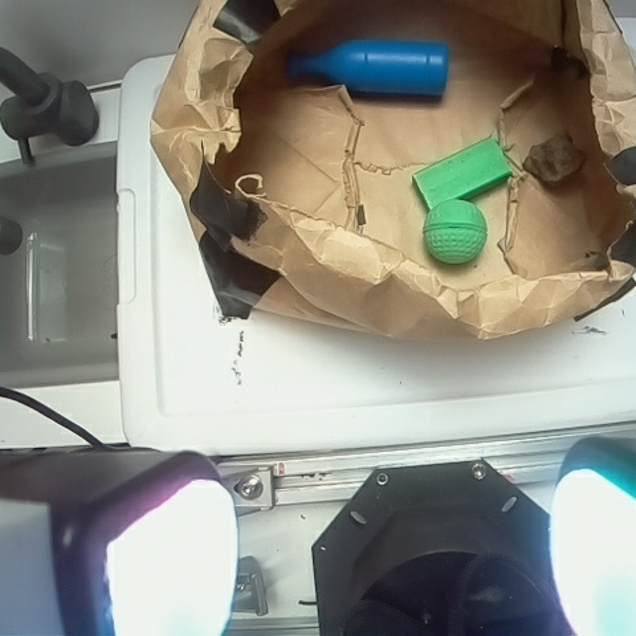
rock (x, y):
(x=554, y=159)
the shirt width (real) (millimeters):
Not in the image
